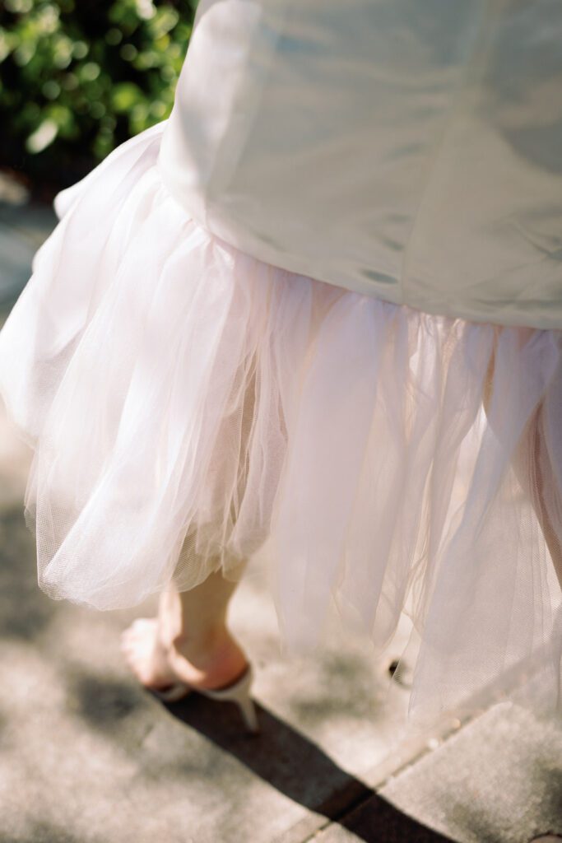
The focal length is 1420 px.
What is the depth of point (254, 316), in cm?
160.6
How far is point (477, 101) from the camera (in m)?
1.438
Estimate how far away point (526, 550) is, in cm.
163.5
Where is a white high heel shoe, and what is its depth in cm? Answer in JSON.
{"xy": [220, 696], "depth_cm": 194.3}
